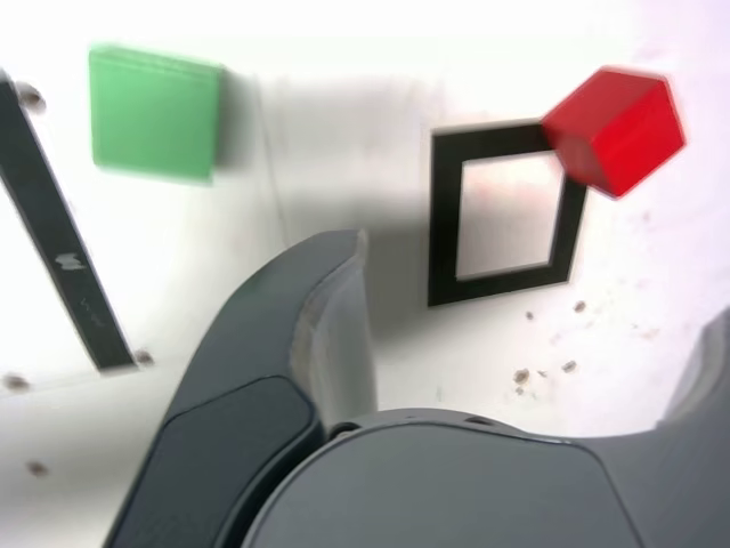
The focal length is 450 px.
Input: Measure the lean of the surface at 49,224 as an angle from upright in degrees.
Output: 90°
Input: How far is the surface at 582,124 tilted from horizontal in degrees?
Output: 87°
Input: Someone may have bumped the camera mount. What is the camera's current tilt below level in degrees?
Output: 57°
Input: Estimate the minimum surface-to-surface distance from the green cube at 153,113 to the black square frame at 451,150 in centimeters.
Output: 10.3 cm
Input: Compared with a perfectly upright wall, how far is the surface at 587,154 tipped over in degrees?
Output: 2°
